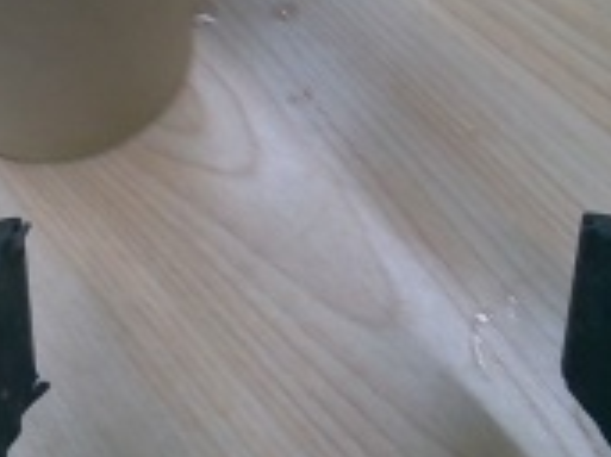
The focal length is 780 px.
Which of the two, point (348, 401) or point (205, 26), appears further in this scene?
point (205, 26)

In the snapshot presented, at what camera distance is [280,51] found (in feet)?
0.500

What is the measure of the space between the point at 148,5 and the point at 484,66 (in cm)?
6.8

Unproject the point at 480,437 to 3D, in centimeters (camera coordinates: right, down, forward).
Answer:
(2.6, 3.1, 11.9)

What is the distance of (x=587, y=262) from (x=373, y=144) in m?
0.061

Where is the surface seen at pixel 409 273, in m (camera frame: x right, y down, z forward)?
(0.017, 0.007, 0.131)

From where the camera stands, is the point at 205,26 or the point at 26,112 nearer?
the point at 26,112

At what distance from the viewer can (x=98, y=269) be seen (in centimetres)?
12.8

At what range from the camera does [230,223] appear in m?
0.134

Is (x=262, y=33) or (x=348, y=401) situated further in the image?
(x=262, y=33)

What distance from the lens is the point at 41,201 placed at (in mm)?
134

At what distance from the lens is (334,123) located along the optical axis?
145 mm

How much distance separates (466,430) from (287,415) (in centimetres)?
2.7

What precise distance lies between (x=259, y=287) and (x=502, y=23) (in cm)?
7.5

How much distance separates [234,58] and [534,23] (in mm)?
60

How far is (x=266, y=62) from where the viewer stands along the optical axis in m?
0.151

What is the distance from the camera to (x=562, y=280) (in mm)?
132

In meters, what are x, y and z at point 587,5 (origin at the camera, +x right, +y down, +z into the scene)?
(0.056, -0.045, 0.161)

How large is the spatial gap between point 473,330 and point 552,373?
0.013m

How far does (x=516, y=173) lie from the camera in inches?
5.57

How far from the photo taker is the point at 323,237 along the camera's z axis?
0.438 feet
